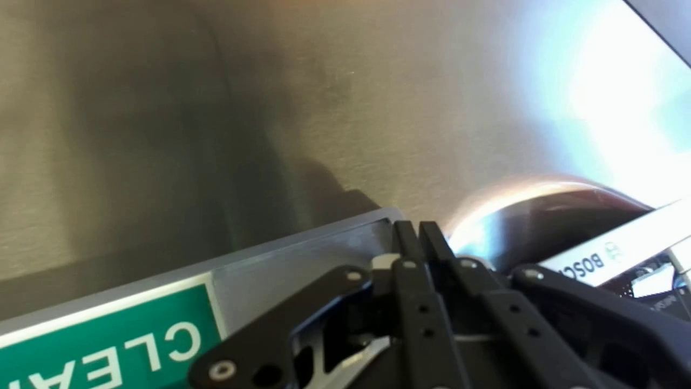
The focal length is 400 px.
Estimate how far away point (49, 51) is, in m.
0.194
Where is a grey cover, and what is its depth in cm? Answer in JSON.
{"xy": [302, 265], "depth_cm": 16.6}
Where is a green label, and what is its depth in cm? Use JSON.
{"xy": [135, 337], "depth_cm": 13.7}
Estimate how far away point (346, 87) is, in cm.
23.2
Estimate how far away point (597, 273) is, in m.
0.197
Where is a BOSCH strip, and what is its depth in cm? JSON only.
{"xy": [585, 265], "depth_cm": 19.6}
